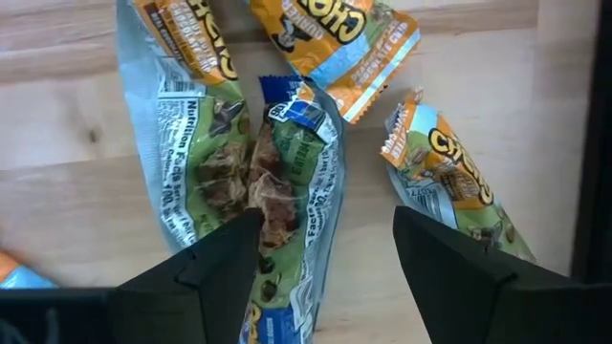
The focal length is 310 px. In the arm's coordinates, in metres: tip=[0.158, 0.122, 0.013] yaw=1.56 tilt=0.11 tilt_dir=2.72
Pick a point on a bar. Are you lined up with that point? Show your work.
Bar: pixel (295, 205)
Going straight down, the gripper lands at: (332, 217)
Gap right in the image: about -0.014 m
Gap up in the image: about 0.006 m
Image right, in the arm's axes = (cos(yaw), sin(yaw)) = (cos(1.56), sin(1.56)) = (0.011, 1.000)
Image up, in the arm's axes = (-sin(yaw), cos(yaw)) = (-1.000, 0.011)
Move = gap right * image right + gap up * image up = -0.014 * (0.011, 1.000) + 0.006 * (-1.000, 0.011) = (-0.006, -0.014) m
Target = tip + move = (0.158, 0.122) + (-0.006, -0.014) = (0.152, 0.108) m
Distance to move = sqrt((-0.006)^2 + (-0.014)^2) = 0.015 m
Lined up (within 0.02 m)? 0.015 < 0.02, so yes
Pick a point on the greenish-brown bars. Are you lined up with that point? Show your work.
Greenish-brown bars: pixel (286, 182)
Going straight down, the gripper lands at: (332, 217)
Gap right in the image: about -0.017 m
Gap up in the image: about 0.014 m
Image right, in the arm's axes = (cos(yaw), sin(yaw)) = (cos(1.56), sin(1.56)) = (0.011, 1.000)
Image up, in the arm's axes = (-sin(yaw), cos(yaw)) = (-1.000, 0.011)
Move = gap right * image right + gap up * image up = -0.017 * (0.011, 1.000) + 0.014 * (-1.000, 0.011) = (-0.014, -0.017) m
Target = tip + move = (0.158, 0.122) + (-0.014, -0.017) = (0.144, 0.105) m
Distance to move = sqrt((-0.014)^2 + (-0.017)^2) = 0.022 m
Lined up (within 0.02 m)? 0.022 >= 0.02, so no
